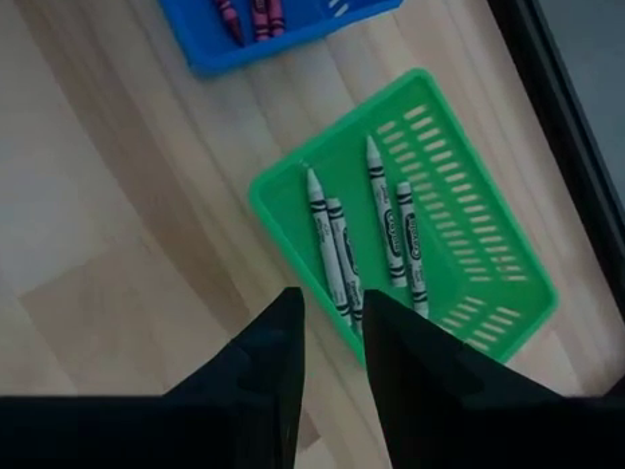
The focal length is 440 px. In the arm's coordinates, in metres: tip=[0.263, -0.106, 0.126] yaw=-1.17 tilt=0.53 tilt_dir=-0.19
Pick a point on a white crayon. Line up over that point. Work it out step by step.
White crayon: pixel (374, 160)
Going straight down, the gripper lands at: (237, 281)
Gap right in the image: about 0.078 m
Gap up in the image: about 0.070 m
Image right, in the arm's axes = (cos(yaw), sin(yaw)) = (cos(-1.17), sin(-1.17)) = (0.390, -0.921)
Image up, in the arm's axes = (-sin(yaw), cos(yaw)) = (0.921, 0.390)
Move = gap right * image right + gap up * image up = 0.078 * (0.390, -0.921) + 0.070 * (0.921, 0.390) = (0.095, -0.045) m
Goal = tip + move = (0.263, -0.106) + (0.095, -0.045) = (0.358, -0.151) m
Length of the move = sqrt(0.095^2 + (-0.045)^2) = 0.105 m
Already lined up (within 0.02 m)? 0.105 >= 0.02, so no
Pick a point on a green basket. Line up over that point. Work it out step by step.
Green basket: pixel (494, 296)
Going straight down, the gripper lands at: (237, 281)
Gap right in the image: about 0.152 m
Gap up in the image: about -0.011 m
Image right, in the arm's axes = (cos(yaw), sin(yaw)) = (cos(-1.17), sin(-1.17)) = (0.390, -0.921)
Image up, in the arm's axes = (-sin(yaw), cos(yaw)) = (0.921, 0.390)
Move = gap right * image right + gap up * image up = 0.152 * (0.390, -0.921) + (-0.011) * (0.921, 0.390) = (0.049, -0.144) m
Goal = tip + move = (0.263, -0.106) + (0.049, -0.144) = (0.312, -0.250) m
Length of the move = sqrt(0.049^2 + (-0.144)^2) = 0.152 m
Already lined up (within 0.02 m)? 0.152 >= 0.02, so no
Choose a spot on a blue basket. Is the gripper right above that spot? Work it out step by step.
Blue basket: pixel (321, 7)
Going straight down, the gripper lands at: (237, 281)
Gap right in the image: about 0.045 m
Gap up in the image: about 0.159 m
Image right, in the arm's axes = (cos(yaw), sin(yaw)) = (cos(-1.17), sin(-1.17)) = (0.390, -0.921)
Image up, in the arm's axes = (-sin(yaw), cos(yaw)) = (0.921, 0.390)
Move = gap right * image right + gap up * image up = 0.045 * (0.390, -0.921) + 0.159 * (0.921, 0.390) = (0.164, 0.021) m
Goal = tip + move = (0.263, -0.106) + (0.164, 0.021) = (0.427, -0.085) m
Length of the move = sqrt(0.164^2 + 0.021^2) = 0.165 m
Lined up (within 0.02 m)? 0.165 >= 0.02, so no
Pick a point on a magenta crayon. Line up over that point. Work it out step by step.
Magenta crayon: pixel (221, 8)
Going straight down, the gripper lands at: (237, 281)
Gap right in the image: about -0.014 m
Gap up in the image: about 0.145 m
Image right, in the arm's axes = (cos(yaw), sin(yaw)) = (cos(-1.17), sin(-1.17)) = (0.390, -0.921)
Image up, in the arm's axes = (-sin(yaw), cos(yaw)) = (0.921, 0.390)
Move = gap right * image right + gap up * image up = -0.014 * (0.390, -0.921) + 0.145 * (0.921, 0.390) = (0.128, 0.069) m
Goal = tip + move = (0.263, -0.106) + (0.128, 0.069) = (0.391, -0.037) m
Length of the move = sqrt(0.128^2 + 0.069^2) = 0.145 m
Already lined up (within 0.02 m)? 0.145 >= 0.02, so no
